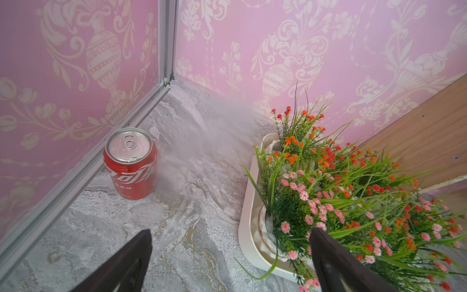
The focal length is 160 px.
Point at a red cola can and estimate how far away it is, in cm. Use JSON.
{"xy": [131, 164], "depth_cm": 20.4}
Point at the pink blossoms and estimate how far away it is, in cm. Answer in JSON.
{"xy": [313, 209], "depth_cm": 19.8}
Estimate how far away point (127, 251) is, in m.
0.075
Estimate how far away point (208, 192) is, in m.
0.336
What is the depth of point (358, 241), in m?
0.192
